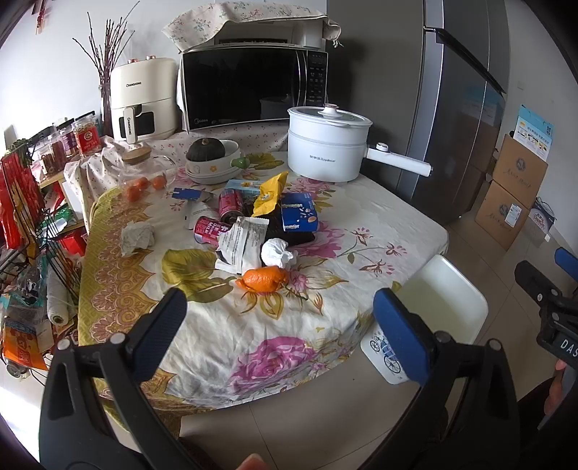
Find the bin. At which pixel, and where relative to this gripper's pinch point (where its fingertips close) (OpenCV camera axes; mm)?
[452, 289], offset (427, 119, 280)

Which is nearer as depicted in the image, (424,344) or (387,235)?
(424,344)

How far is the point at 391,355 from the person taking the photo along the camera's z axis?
1.303 feet

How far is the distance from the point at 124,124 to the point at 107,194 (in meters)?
0.23

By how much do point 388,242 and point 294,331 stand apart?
26.0cm

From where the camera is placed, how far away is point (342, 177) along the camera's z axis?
1.850 ft

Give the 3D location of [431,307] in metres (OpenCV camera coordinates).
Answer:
(0.418, 0.220, 0.475)

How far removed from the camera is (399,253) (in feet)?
1.25

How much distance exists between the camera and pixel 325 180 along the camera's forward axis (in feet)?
1.86

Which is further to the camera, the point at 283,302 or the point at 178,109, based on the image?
the point at 178,109

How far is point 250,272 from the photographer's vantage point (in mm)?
312

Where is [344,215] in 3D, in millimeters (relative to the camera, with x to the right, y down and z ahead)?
(143, -26, 474)

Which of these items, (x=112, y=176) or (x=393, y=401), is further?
(x=112, y=176)

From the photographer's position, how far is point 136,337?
0.212 feet

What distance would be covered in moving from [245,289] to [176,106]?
0.66 m

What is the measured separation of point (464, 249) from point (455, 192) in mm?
293

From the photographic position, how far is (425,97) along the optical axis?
450 mm

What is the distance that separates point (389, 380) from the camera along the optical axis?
0.42 m
